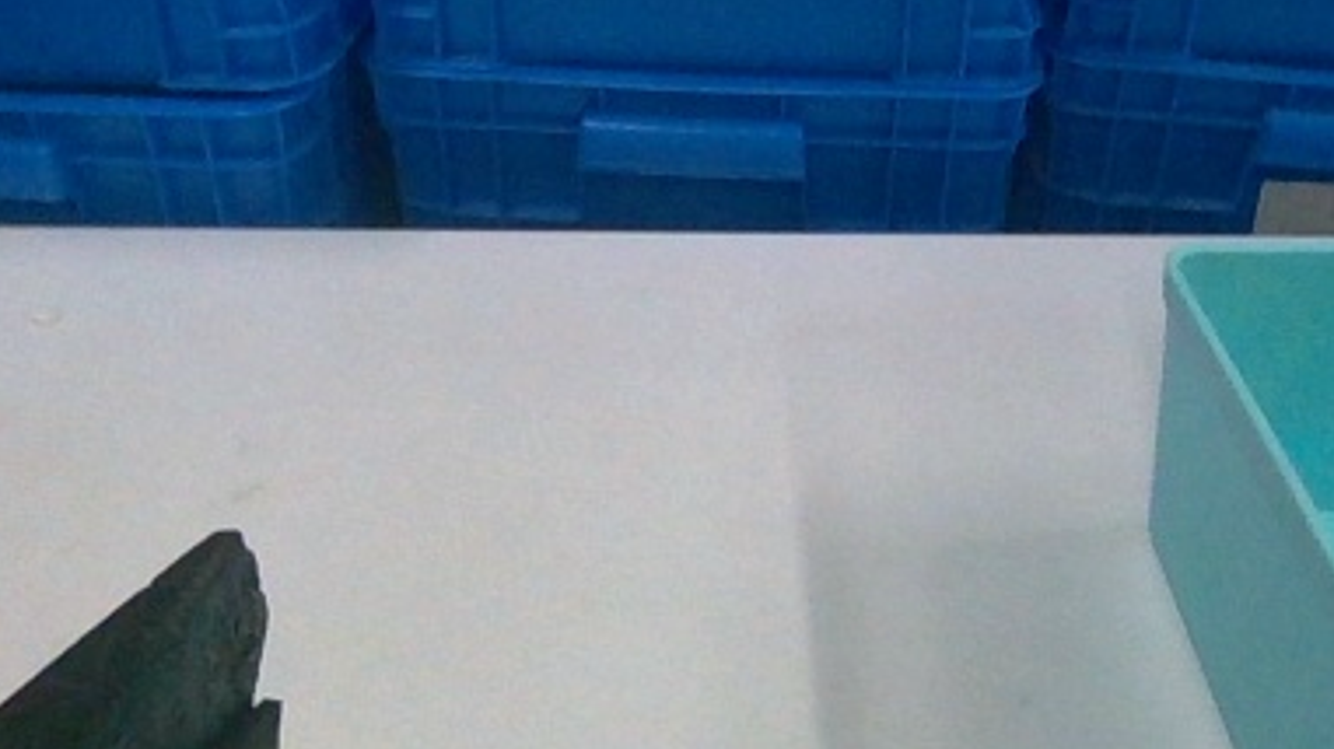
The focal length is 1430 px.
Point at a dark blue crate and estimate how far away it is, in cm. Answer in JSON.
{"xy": [498, 145], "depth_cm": 67.4}
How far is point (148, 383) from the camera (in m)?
0.534
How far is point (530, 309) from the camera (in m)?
0.576
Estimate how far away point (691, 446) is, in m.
0.506
